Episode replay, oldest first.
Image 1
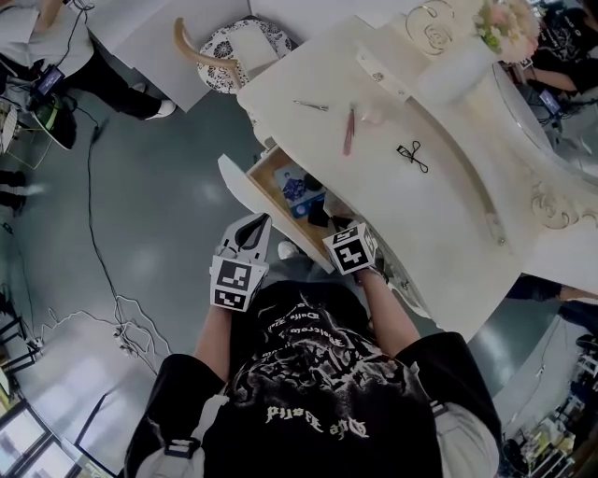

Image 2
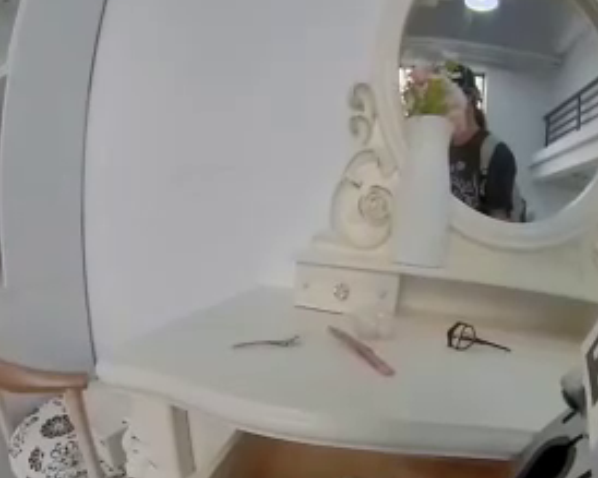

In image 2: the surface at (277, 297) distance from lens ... 0.601 m.
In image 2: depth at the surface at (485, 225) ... 0.552 m.
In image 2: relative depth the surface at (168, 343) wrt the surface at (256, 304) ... -0.193 m.
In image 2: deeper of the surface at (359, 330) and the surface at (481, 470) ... The surface at (359, 330).
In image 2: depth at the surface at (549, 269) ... 0.520 m.
